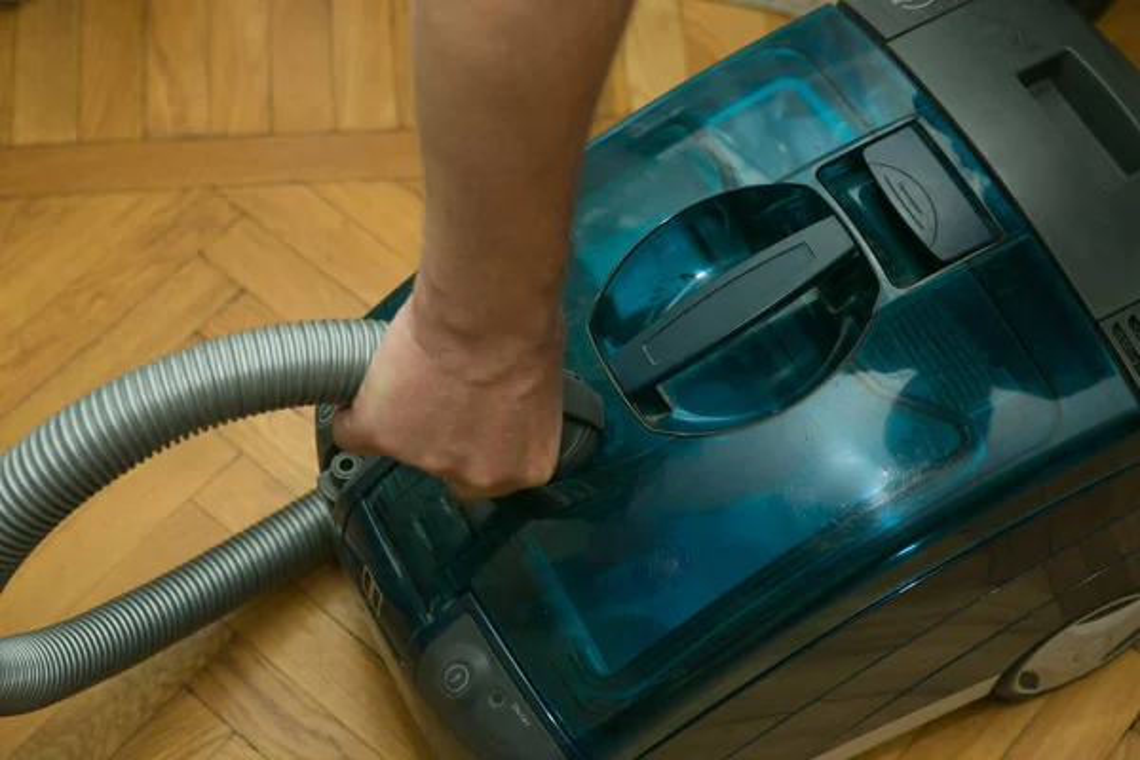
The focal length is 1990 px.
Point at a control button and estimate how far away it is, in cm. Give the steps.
Position in the image: (926, 196)
Endpoints: (880, 141), (971, 251)
Size in the image = √((971 − 880)² + (251 − 141)²) = 143 px
Real size ≈ 7.0 cm
Distance = focal length × real size ÷ size in the image = 1990 × 7.0 ÷ 143 = 97.4 cm
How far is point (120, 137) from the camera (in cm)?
139.5
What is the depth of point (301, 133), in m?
1.404
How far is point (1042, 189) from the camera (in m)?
0.969
